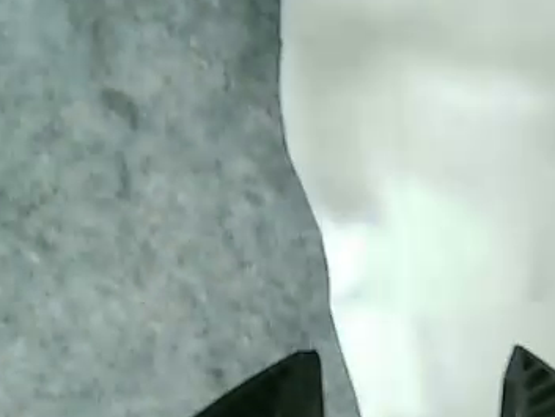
direct distance the surface at (494, 332)–the surface at (263, 159) = 72 mm
depth to the surface at (472, 345) = 168 mm
3D distance between the surface at (382, 114) and the surface at (242, 310) = 59 mm
the surface at (494, 332) camera range = 166 mm
depth to the surface at (242, 310) = 165 mm
range to the surface at (349, 177) = 142 mm
camera-to-surface at (263, 159) distance = 141 mm
camera range to the surface at (382, 114) = 134 mm
